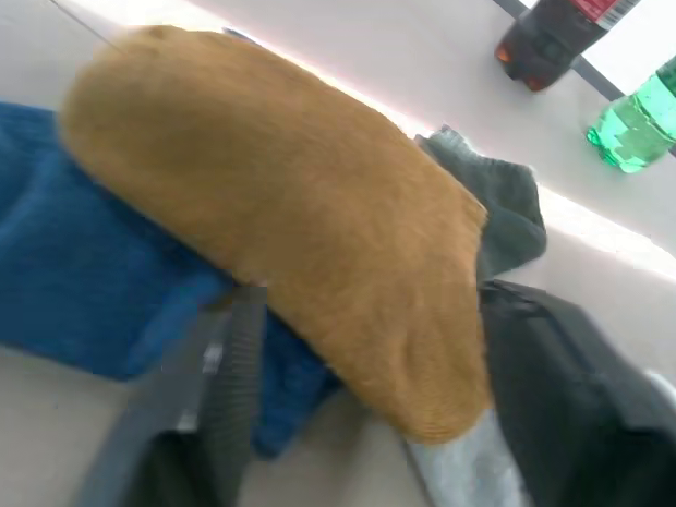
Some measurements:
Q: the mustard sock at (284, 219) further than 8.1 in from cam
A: No.
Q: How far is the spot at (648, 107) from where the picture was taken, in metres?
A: 0.372 m.
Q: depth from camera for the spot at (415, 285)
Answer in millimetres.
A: 128 mm.
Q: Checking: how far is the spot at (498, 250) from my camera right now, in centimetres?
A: 22.7 cm.
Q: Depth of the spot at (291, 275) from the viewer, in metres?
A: 0.115 m.
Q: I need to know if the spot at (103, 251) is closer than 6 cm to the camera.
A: No.
